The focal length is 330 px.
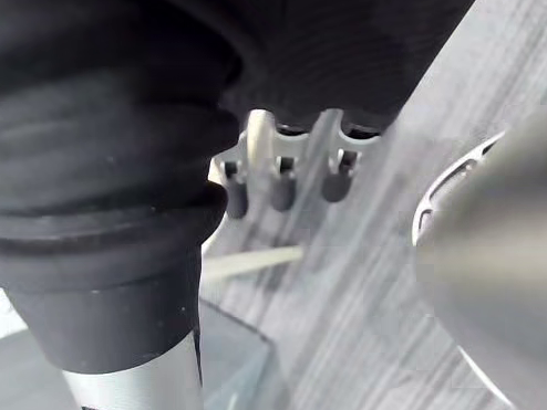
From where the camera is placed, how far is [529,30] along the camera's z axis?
0.498m

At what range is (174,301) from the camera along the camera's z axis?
5.9 centimetres

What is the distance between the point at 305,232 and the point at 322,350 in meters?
0.249

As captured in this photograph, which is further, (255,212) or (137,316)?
(255,212)

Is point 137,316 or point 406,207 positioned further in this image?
point 406,207

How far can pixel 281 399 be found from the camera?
70.3 centimetres

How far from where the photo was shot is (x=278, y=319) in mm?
694

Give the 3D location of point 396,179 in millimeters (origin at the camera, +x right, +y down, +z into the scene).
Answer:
(215, -43, 583)

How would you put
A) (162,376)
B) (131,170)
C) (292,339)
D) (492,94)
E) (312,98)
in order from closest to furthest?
(131,170) < (162,376) < (312,98) < (492,94) < (292,339)

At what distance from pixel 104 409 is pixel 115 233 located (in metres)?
0.040

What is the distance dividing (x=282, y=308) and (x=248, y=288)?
88mm

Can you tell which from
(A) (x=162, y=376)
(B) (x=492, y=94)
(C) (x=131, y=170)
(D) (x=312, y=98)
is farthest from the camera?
(B) (x=492, y=94)

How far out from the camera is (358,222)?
24.19 inches

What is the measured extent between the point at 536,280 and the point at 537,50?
523 mm

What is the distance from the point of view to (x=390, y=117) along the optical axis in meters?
0.141

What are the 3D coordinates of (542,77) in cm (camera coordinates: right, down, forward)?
(39.0, -18.4, 49.4)

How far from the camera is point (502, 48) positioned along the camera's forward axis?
0.513m

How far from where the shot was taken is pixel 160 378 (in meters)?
0.064

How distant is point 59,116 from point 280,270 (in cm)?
66.4

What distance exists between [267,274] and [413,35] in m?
0.646

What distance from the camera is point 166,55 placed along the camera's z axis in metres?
0.041

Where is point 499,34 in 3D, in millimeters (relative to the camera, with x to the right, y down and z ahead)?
(336, -252, 514)

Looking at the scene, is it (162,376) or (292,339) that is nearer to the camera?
(162,376)
